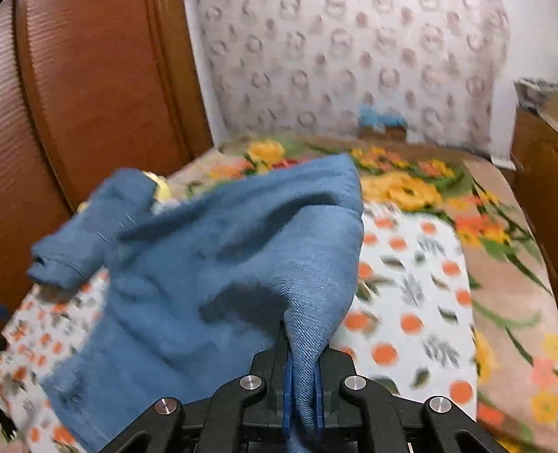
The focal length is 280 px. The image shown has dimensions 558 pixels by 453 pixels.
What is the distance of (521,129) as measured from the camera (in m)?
1.240

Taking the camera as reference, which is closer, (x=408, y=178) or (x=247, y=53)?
(x=408, y=178)

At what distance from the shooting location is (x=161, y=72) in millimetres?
1070

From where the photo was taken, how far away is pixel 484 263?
1.968 ft

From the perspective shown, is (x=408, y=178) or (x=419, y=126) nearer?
(x=408, y=178)

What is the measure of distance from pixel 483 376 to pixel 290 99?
6.570ft

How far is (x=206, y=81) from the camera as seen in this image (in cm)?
201.1

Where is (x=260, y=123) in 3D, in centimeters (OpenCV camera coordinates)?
(-16.2, -83.6, 210.8)

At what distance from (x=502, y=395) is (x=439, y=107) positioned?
5.909 feet

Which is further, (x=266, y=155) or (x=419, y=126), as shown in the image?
(x=419, y=126)

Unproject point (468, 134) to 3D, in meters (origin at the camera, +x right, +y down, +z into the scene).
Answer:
(1.313, -0.699, 1.528)

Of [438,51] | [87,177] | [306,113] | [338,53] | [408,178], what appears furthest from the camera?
[306,113]

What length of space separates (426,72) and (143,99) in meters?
1.677

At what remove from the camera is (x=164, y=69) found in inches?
42.50

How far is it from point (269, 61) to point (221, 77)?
1.407 ft

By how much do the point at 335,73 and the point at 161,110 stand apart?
3.913 ft

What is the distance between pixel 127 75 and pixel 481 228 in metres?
1.459

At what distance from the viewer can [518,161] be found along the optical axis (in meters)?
1.336

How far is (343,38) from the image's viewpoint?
4.920 feet

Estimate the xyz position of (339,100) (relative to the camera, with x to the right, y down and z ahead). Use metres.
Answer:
(0.408, -0.917, 1.787)

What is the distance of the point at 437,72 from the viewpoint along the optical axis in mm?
1394

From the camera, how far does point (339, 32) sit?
1.481 m

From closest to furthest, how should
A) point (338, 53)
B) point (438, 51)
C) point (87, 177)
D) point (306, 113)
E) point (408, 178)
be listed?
1. point (87, 177)
2. point (408, 178)
3. point (438, 51)
4. point (338, 53)
5. point (306, 113)
